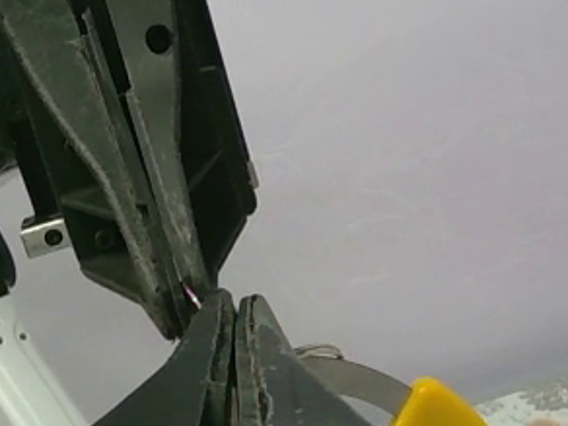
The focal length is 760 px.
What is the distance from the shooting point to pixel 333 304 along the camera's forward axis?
0.854 metres

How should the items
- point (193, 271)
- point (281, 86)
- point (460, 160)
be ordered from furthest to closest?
point (460, 160) → point (281, 86) → point (193, 271)

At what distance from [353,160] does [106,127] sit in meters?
0.631

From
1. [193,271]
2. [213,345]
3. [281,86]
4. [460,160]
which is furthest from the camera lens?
[460,160]

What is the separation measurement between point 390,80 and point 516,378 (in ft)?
1.292

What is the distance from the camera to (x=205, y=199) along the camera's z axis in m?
0.239

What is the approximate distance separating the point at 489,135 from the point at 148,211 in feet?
2.313

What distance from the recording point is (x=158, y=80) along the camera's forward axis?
0.203 meters

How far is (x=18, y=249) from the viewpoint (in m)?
0.766

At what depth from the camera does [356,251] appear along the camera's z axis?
2.768 feet

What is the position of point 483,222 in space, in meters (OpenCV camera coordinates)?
(0.222, 0.011, 0.865)

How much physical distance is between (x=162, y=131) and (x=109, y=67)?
1.04 inches

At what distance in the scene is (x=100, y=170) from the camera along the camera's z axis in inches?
7.60

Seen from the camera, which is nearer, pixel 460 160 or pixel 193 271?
pixel 193 271

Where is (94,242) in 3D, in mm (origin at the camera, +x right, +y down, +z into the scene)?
(-58, 9, 229)

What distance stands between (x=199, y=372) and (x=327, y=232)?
0.733 m

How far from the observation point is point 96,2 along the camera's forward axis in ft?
0.690

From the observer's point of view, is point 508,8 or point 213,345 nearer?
point 213,345

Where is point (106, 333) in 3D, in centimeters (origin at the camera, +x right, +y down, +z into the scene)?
(-19.3, 13.0, 81.5)

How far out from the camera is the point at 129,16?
0.207 meters

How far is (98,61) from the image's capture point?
20.5 centimetres

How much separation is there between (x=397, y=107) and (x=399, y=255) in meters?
0.164
